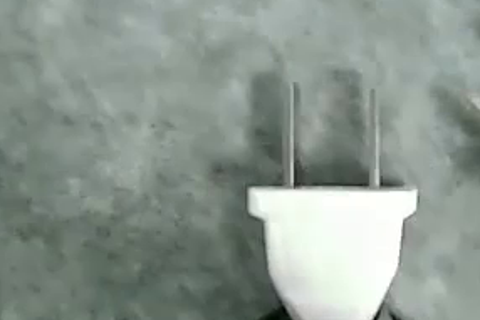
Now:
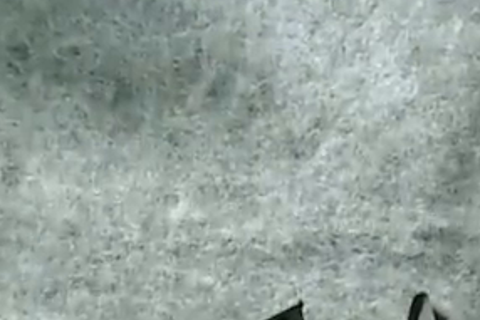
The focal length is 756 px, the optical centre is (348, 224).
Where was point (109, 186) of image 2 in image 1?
out of view
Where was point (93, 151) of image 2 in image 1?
out of view
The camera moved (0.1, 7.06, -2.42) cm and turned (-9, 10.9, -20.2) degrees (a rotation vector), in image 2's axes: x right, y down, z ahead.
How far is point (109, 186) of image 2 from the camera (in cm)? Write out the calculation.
Match in image 1: out of view, so can't triangulate
Depth ≈ 15.7 cm
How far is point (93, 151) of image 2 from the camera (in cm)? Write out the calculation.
Match in image 1: out of view, so can't triangulate
Depth ≈ 15.5 cm
